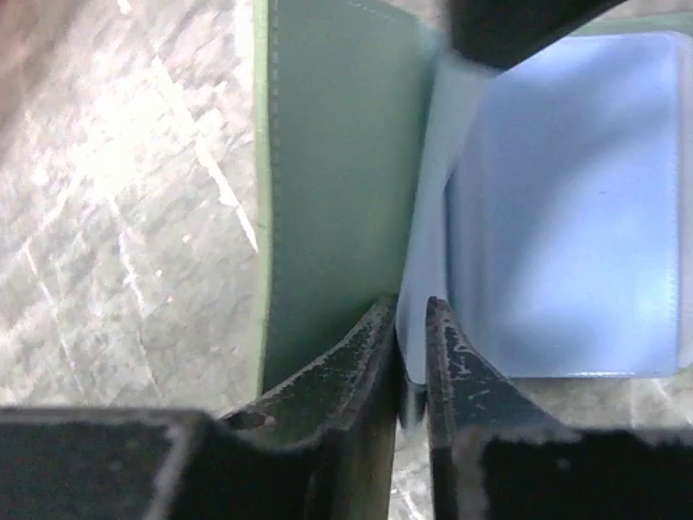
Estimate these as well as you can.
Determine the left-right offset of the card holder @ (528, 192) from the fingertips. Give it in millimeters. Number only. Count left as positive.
-32
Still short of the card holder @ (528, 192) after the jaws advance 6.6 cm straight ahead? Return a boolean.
False
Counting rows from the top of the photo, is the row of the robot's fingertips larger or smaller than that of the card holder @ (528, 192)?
Larger
